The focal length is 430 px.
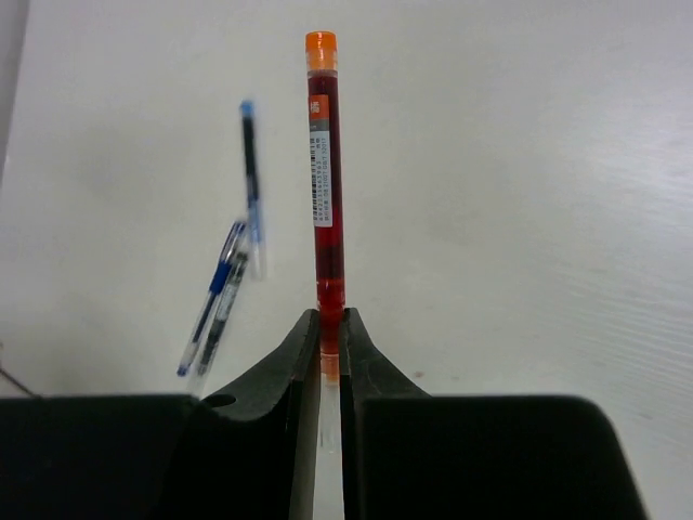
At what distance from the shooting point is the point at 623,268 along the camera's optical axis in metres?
0.233

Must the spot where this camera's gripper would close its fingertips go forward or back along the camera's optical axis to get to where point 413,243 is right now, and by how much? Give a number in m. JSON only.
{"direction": "forward", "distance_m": 0.133}

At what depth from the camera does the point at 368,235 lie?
0.295 m

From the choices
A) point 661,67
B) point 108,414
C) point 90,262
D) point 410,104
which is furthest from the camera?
point 90,262

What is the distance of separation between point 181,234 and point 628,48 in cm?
33.8

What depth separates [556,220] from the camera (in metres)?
0.247

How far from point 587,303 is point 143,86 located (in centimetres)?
39.5

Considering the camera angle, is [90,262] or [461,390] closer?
[461,390]

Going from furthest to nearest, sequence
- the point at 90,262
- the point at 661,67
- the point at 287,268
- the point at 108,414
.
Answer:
the point at 90,262, the point at 287,268, the point at 661,67, the point at 108,414

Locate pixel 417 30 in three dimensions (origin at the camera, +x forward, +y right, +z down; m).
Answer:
(0.278, 0.045, -0.152)

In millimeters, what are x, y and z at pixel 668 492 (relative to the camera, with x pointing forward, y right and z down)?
(227, 171, 123)

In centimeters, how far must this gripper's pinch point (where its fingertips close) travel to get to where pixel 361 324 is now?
2.6

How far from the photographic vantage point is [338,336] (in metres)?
0.113

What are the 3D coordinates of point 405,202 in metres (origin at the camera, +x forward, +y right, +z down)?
(0.283, 0.038, -0.040)

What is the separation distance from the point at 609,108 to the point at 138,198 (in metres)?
0.370

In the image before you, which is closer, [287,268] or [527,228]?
[527,228]

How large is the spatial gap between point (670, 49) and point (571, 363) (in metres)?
0.176

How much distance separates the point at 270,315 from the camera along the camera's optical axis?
12.99 inches

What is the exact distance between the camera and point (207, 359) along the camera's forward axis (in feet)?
1.170

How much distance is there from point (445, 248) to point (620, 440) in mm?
145

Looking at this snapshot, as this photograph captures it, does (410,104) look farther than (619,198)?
Yes

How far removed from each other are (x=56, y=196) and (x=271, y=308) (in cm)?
28.6

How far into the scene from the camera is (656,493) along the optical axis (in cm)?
22.9

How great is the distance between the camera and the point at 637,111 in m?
0.229

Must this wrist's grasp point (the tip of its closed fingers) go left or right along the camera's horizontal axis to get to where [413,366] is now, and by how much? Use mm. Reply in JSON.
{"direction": "right", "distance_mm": 48}

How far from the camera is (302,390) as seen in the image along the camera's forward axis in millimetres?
80

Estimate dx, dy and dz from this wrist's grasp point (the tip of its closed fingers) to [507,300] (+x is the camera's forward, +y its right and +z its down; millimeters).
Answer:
(109, 101, 3)
